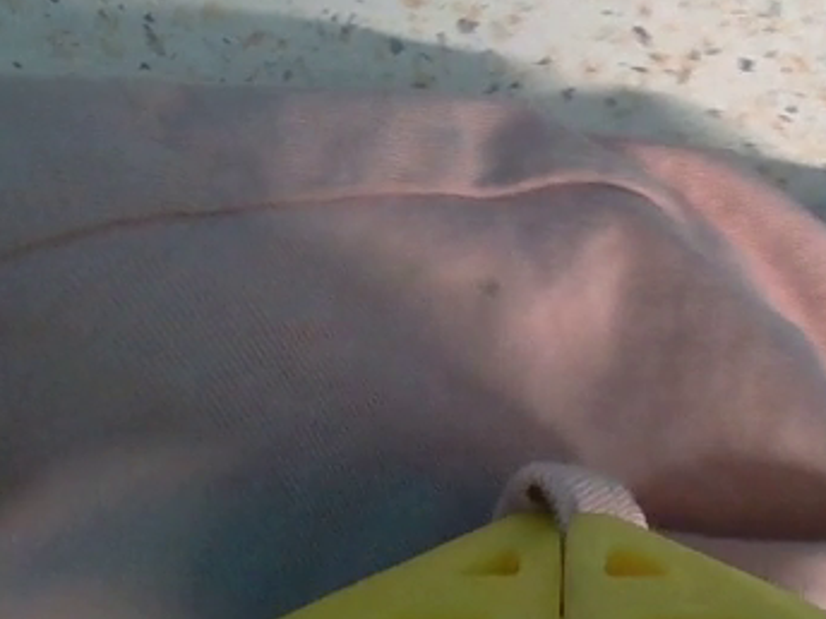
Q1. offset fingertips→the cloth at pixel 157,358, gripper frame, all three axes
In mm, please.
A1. left 47mm, up 10mm, forward 21mm

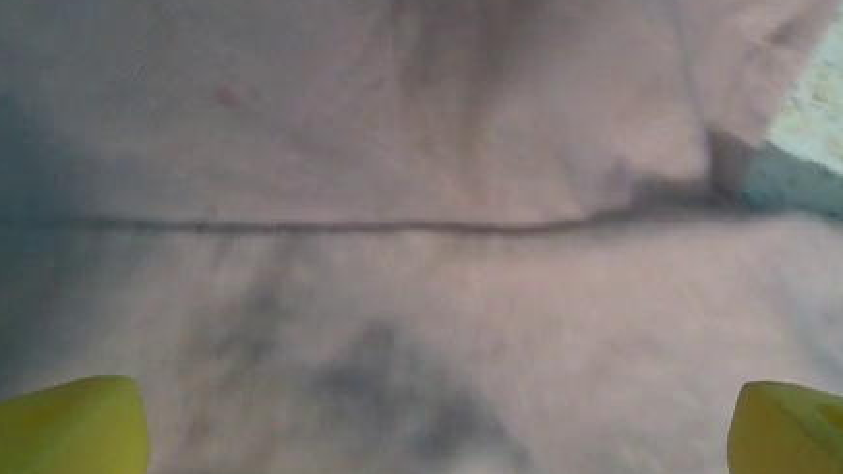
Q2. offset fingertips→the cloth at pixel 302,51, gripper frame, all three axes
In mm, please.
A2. left 24mm, up 27mm, forward 56mm

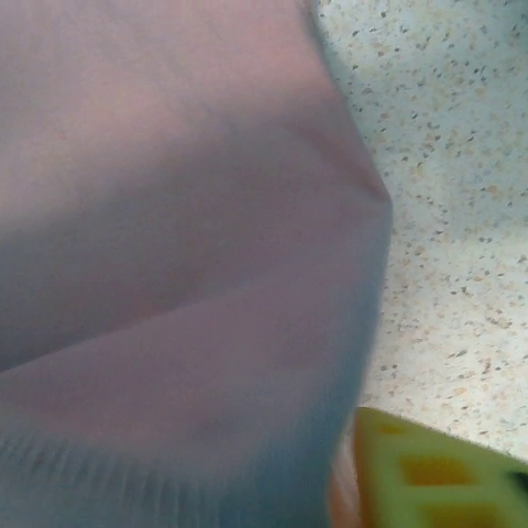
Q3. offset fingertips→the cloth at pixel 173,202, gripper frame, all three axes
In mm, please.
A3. left 64mm, up 12mm, forward 120mm

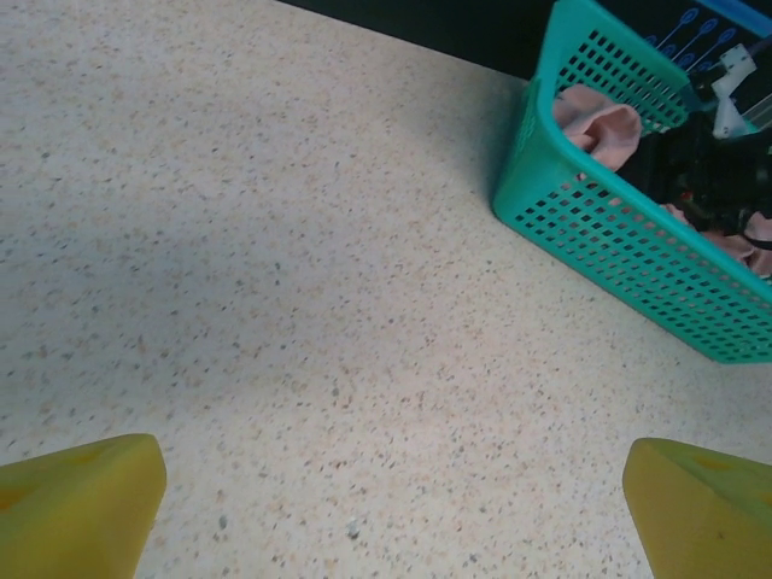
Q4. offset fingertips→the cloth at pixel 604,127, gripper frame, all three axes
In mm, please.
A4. right 175mm, up 16mm, forward 345mm

